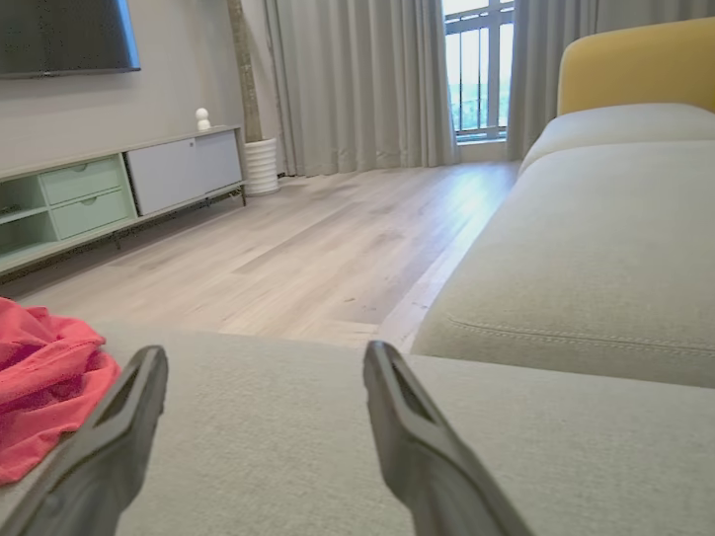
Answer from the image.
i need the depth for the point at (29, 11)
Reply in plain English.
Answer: About 201 cm from the camera.
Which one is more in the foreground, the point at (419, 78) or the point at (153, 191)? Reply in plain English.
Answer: the point at (153, 191)
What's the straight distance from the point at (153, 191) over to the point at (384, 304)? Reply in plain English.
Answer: Around 152 cm.
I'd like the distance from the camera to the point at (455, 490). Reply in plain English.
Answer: Approximately 7 cm.
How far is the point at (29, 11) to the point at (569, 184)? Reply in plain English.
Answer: Roughly 231 cm.
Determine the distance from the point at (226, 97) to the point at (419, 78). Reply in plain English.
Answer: I'd say 131 cm.
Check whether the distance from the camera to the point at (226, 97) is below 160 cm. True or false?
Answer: false
